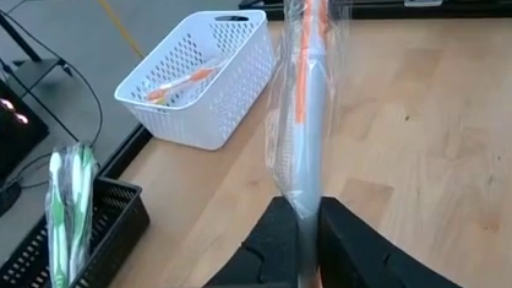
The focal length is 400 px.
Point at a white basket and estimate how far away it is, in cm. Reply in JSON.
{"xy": [197, 119], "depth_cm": 45.9}
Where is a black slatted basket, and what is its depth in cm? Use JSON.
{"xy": [17, 284], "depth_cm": 41.8}
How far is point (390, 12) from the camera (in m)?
0.566
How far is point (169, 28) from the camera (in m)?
2.779
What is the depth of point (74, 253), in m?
0.400
